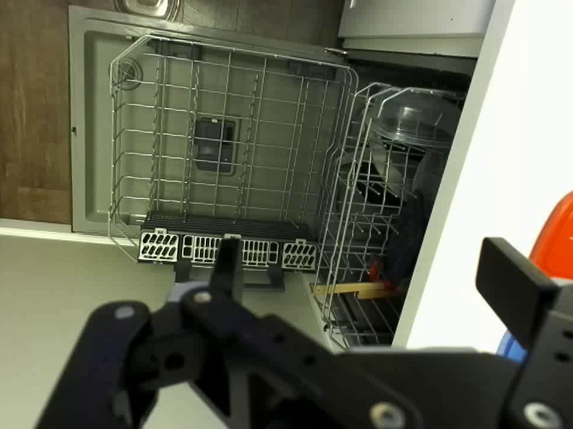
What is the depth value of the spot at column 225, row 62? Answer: 44.4 inches
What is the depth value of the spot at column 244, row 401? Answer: 3.9 inches
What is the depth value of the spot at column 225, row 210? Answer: 50.1 inches
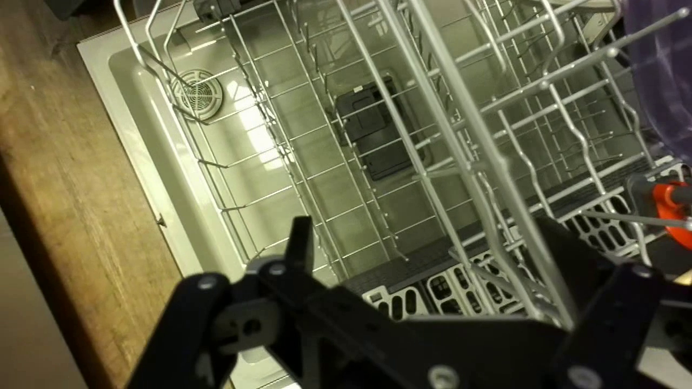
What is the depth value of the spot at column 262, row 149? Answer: 24.1 inches
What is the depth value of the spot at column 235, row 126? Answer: 24.1 inches
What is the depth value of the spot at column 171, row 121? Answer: 24.1 inches
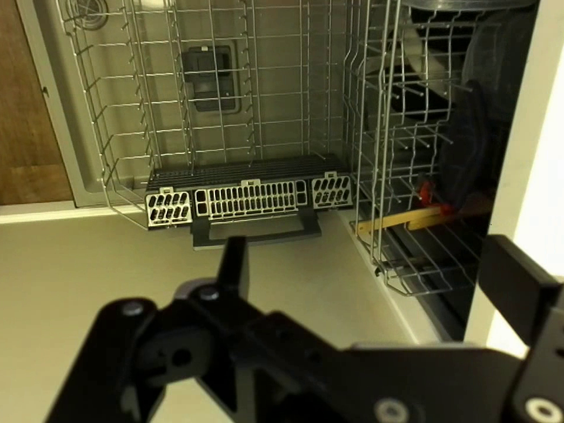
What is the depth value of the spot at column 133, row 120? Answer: 40.1 inches
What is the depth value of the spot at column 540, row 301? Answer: 4.9 inches
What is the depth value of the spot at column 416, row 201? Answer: 30.6 inches
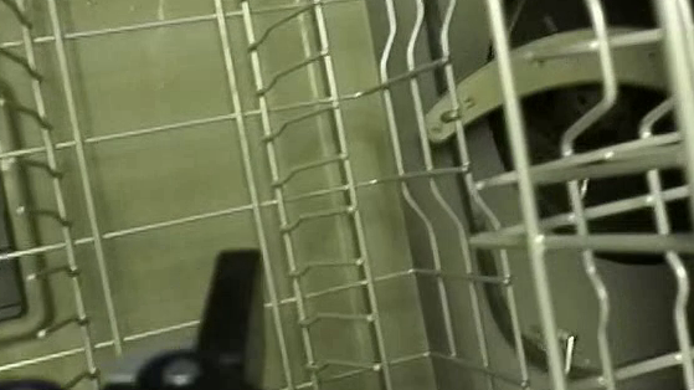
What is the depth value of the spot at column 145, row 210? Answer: 24.5 inches
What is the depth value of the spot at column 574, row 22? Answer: 28.6 inches
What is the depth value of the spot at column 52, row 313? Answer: 23.8 inches
